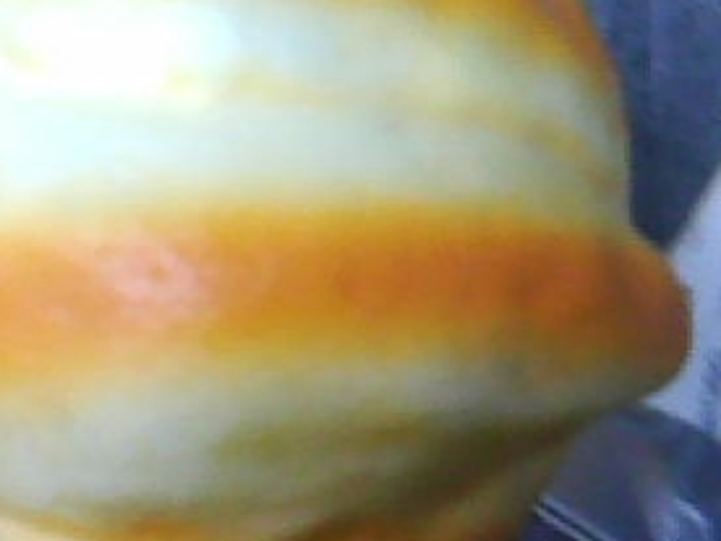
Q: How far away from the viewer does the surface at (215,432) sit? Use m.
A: 0.070 meters
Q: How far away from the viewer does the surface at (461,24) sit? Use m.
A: 0.081 meters
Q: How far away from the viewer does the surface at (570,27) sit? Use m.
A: 0.090 meters
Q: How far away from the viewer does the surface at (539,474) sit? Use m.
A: 0.091 meters
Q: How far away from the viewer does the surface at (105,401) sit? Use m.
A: 0.069 meters
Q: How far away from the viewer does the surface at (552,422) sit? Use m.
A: 0.085 meters
